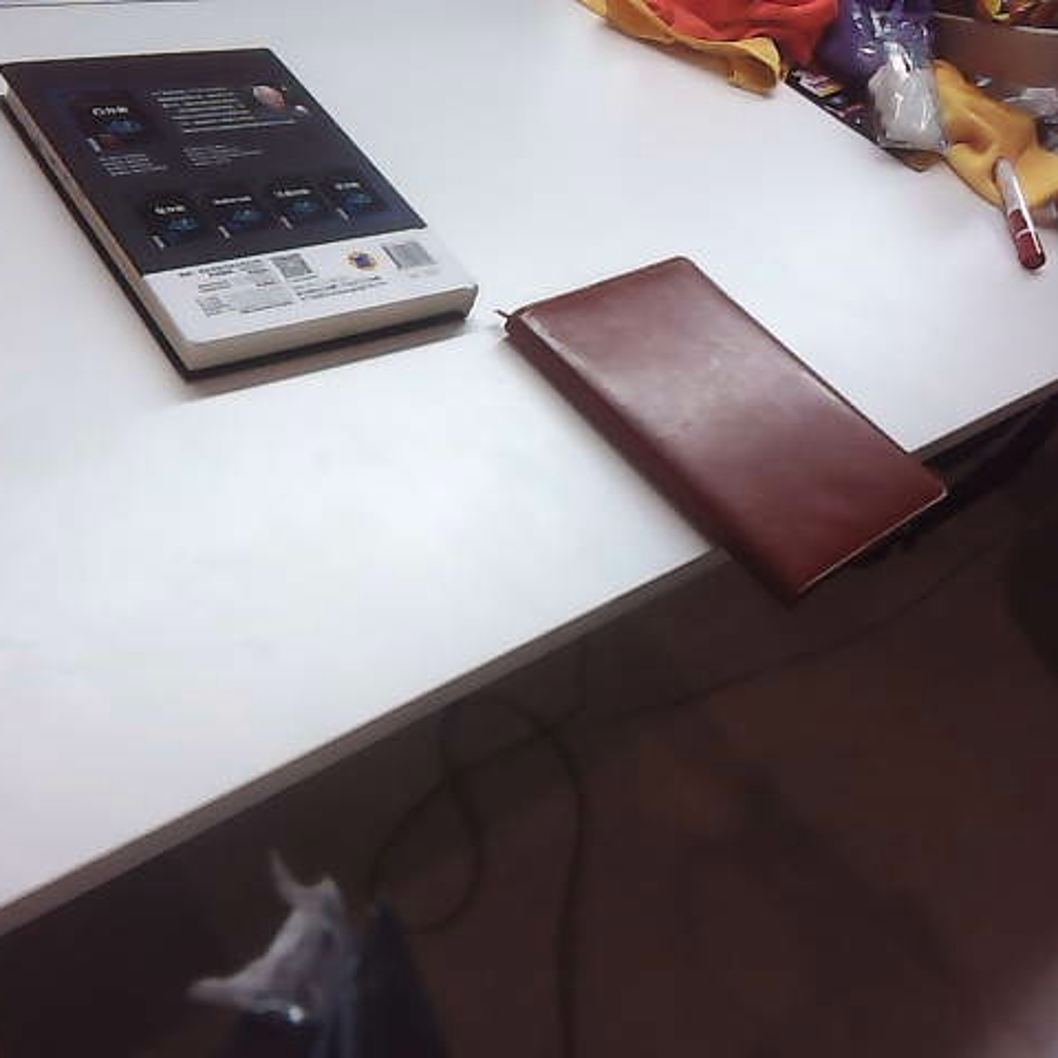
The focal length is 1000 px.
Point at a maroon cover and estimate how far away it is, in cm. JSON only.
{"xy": [772, 463], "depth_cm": 52.9}
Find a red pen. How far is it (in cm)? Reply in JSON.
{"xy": [1017, 214], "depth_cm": 83.9}
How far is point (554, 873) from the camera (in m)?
1.195
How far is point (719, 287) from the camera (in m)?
0.628
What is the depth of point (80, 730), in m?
0.361
